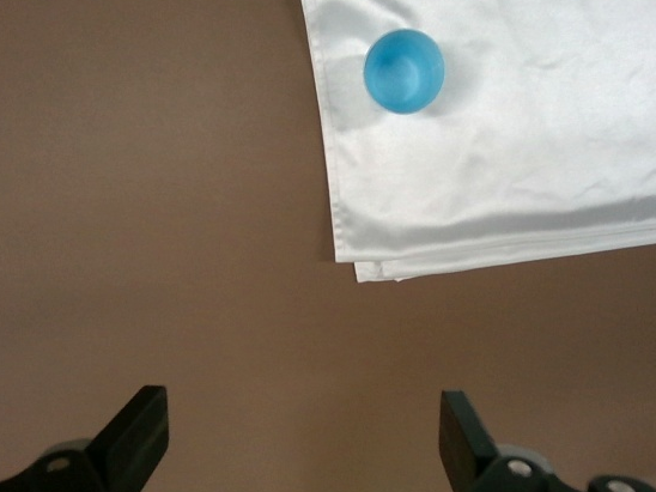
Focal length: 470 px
Of pixel <448, 438> and pixel <506, 205>, the one nearer the lens is pixel <448, 438>.
Measured point to point, pixel <506, 205> and pixel <448, 438> are 43 cm apart.
From the lens, pixel <466, 153> is about 52 cm away.
